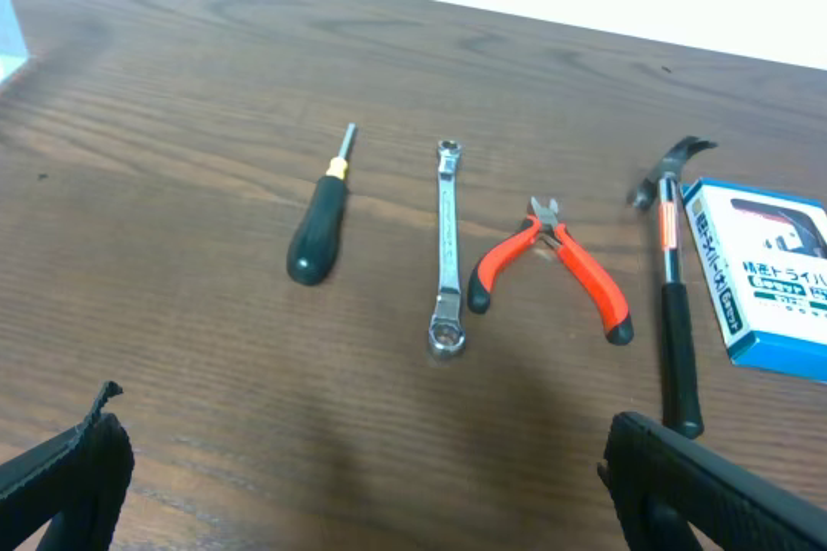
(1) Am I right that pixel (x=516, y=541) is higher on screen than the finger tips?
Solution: No.
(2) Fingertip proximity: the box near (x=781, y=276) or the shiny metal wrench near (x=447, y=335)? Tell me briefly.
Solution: The nearer one: the shiny metal wrench.
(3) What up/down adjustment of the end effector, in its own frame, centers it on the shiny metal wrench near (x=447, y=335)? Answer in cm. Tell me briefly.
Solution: Go 6.0 cm down.
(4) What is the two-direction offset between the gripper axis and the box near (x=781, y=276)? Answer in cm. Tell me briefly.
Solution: Shift 23.0 cm right and 4.3 cm down.
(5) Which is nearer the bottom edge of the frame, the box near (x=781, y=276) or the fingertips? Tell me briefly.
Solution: The fingertips are closer to the bottom edge than the box near (x=781, y=276).
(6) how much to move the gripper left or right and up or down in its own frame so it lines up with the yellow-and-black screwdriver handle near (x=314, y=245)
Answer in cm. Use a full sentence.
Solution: It's 2.6 cm left and 2.3 cm down in the gripper's frame.
